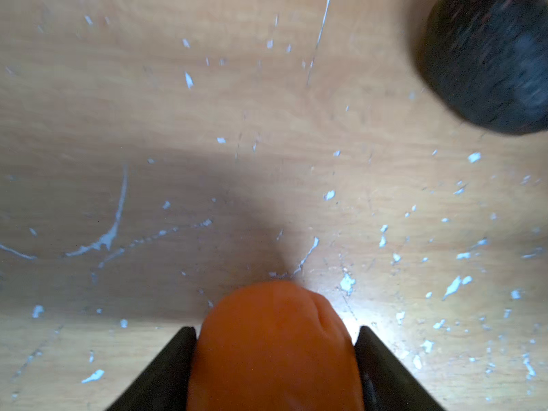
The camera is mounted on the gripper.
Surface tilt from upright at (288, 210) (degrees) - 90 degrees
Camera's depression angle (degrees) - 82 degrees
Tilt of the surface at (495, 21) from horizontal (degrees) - 33 degrees
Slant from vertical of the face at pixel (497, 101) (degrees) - 9 degrees
